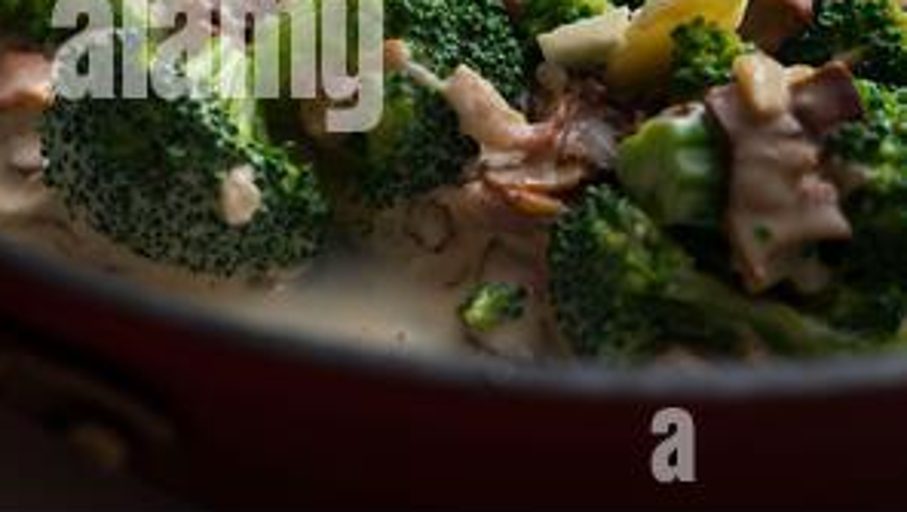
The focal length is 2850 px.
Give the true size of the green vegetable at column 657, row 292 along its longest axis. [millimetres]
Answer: 50 millimetres
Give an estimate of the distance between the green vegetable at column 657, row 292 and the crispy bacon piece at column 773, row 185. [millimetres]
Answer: 24 millimetres
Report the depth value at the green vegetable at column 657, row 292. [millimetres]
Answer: 442 millimetres
